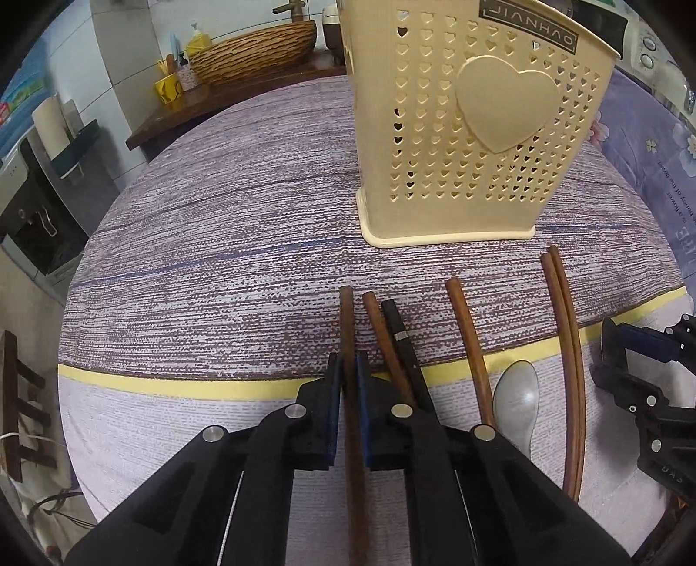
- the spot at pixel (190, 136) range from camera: 30.7 cm
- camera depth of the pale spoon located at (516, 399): 10.1 cm
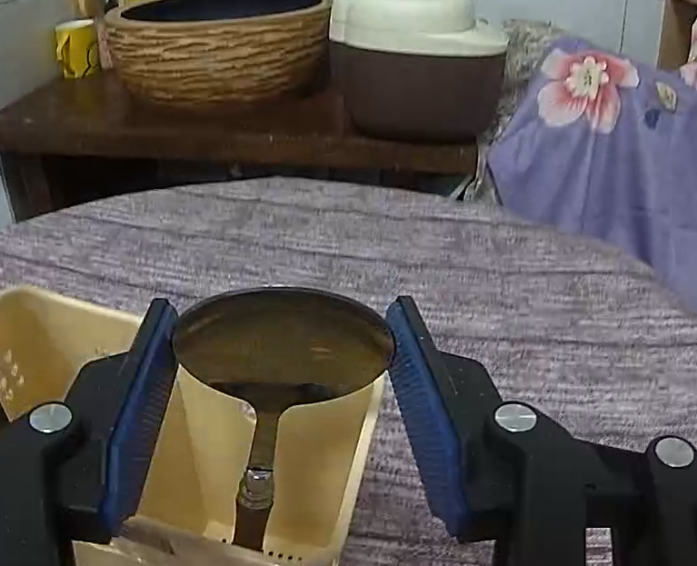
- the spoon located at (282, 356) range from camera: 11.0 cm
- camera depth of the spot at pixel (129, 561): 14.9 cm
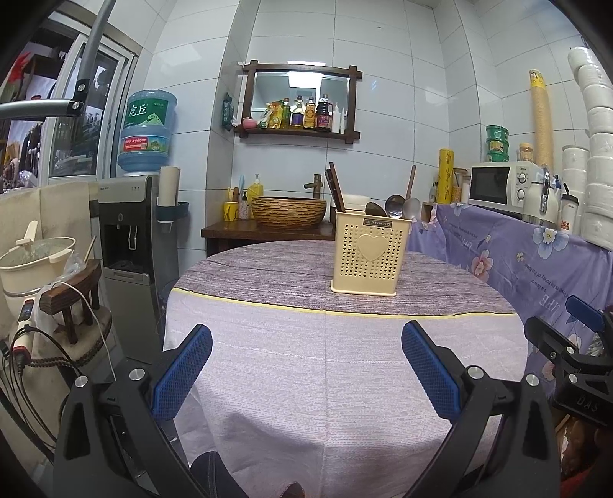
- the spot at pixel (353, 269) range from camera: 44.1 cm
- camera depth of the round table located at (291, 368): 24.6 cm
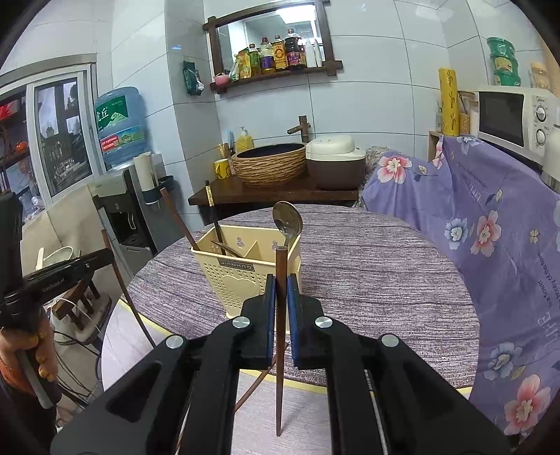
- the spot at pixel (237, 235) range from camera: 32.9 cm
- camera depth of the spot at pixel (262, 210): 72.2 cm
